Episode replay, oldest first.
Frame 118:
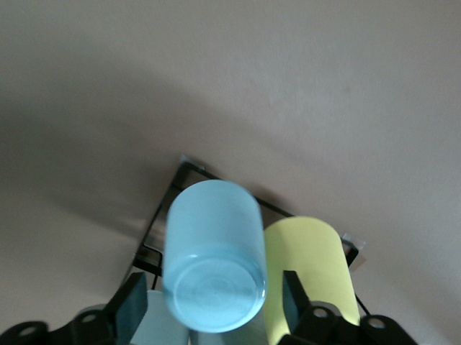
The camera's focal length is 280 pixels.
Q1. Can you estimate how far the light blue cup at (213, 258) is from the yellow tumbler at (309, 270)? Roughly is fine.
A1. 72 mm

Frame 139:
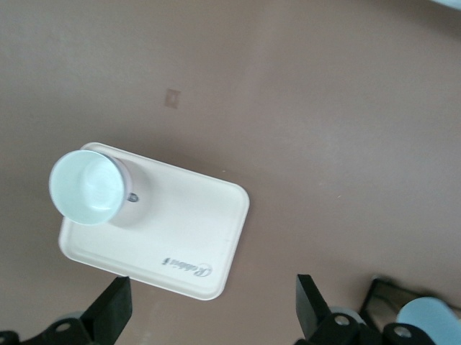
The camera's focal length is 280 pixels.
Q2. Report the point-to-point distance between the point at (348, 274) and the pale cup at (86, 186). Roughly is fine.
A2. 480 mm

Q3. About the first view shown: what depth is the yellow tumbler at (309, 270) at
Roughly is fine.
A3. 187 mm

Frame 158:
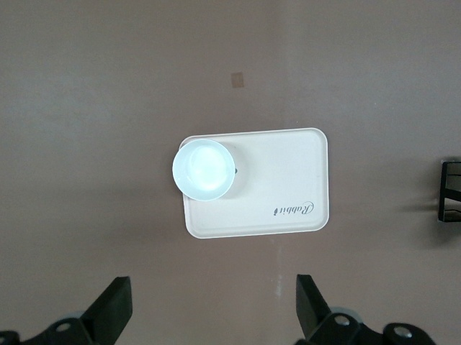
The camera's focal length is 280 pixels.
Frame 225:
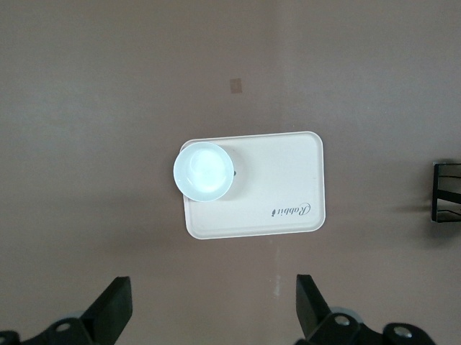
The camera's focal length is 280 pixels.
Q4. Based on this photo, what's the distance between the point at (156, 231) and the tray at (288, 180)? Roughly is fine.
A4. 313 mm

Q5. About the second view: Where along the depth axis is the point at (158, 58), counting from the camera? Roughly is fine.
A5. 460 mm

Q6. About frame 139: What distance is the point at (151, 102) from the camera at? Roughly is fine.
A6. 470 mm

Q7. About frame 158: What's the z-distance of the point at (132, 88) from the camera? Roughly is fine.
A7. 565 mm

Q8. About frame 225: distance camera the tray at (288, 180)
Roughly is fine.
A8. 610 mm

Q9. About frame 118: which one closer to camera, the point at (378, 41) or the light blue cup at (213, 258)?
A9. The light blue cup at (213, 258)

